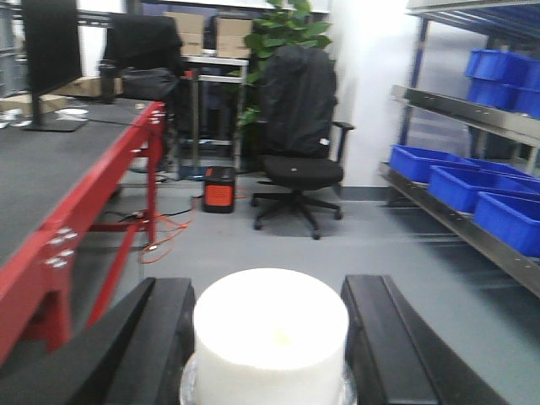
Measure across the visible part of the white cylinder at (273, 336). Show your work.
Physical span ≈ 3.3 cm
Opposite edges: (196, 336), (345, 336)
Apparent span = 345 − 196 = 149 px
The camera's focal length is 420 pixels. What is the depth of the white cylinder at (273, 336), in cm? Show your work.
Distance = focal length × physical span ÷ apparent span = 420 × 3.3 ÷ 149 = 9.3 cm
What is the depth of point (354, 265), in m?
2.52
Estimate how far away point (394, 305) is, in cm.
10.0
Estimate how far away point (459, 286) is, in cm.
239.9
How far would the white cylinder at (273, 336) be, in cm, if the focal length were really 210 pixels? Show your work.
Distance = focal length × physical span ÷ apparent span = 210 × 3.3 ÷ 149 = 4.7 cm
